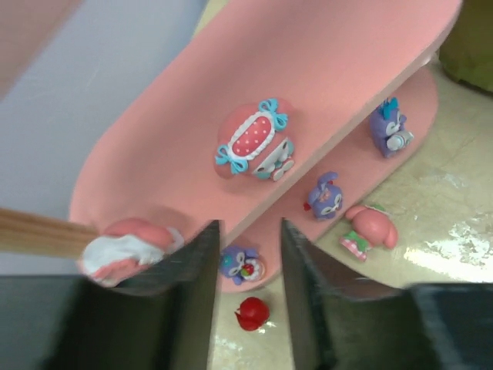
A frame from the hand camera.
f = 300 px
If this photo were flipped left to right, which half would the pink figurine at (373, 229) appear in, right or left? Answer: Left
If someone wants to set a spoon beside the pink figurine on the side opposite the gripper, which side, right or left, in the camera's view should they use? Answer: Right
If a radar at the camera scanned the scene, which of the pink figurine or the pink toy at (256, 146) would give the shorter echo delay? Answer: The pink toy
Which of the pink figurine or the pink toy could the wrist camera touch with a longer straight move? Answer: The pink figurine
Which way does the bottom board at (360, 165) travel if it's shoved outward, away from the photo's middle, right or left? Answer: Right
